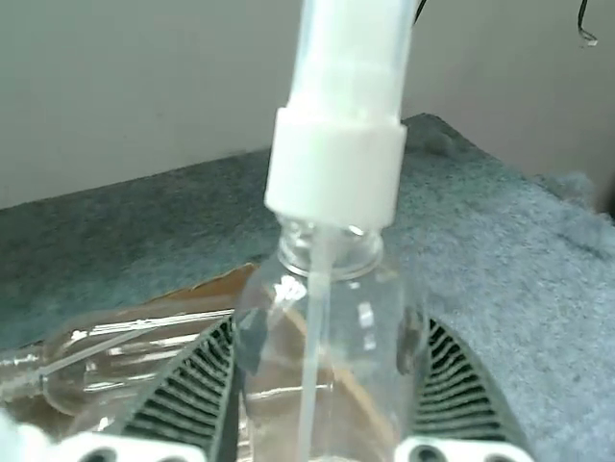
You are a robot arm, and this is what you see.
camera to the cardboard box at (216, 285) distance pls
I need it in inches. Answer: 8.2
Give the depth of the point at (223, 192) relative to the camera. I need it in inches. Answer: 13.6
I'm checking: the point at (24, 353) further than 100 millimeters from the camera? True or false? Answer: True
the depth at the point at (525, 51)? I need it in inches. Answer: 19.7
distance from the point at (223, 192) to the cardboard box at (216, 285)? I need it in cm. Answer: 15.1
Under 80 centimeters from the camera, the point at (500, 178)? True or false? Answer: True
